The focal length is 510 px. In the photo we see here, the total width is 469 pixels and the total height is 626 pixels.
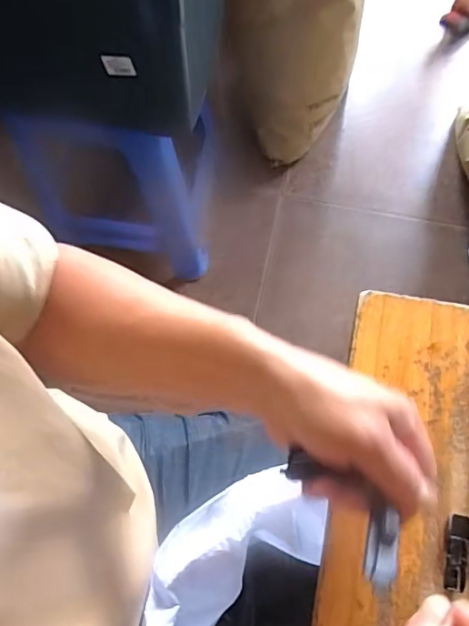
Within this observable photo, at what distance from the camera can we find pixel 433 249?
4.333 feet

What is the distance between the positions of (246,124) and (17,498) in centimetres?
143.9

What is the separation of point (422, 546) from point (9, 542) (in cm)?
26.2

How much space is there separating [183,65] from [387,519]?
730 millimetres

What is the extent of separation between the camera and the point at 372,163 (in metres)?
1.409

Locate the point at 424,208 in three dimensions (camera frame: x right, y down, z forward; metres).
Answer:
(0.498, -0.259, 1.339)

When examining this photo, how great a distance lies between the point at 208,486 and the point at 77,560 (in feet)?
0.705

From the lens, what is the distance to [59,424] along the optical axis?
0.316 m

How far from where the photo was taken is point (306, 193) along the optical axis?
4.601ft

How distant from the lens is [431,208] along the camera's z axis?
1341 mm

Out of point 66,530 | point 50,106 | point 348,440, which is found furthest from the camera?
point 50,106

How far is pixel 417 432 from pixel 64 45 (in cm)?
74.2

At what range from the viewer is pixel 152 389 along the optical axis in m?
0.364

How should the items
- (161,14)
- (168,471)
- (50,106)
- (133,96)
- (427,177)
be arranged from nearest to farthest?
(168,471)
(161,14)
(133,96)
(50,106)
(427,177)

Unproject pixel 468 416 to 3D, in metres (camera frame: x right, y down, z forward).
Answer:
(0.178, 0.079, 0.362)

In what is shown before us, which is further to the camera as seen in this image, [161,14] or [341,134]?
[341,134]

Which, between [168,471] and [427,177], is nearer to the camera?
[168,471]

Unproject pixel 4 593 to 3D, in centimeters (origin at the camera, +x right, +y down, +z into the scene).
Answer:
(-11.8, 14.5, 25.1)

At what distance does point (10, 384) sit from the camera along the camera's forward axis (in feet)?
0.922

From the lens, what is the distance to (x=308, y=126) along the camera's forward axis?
4.486ft

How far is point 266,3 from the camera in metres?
1.181

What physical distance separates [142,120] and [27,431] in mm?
757

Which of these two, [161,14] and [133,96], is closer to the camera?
[161,14]
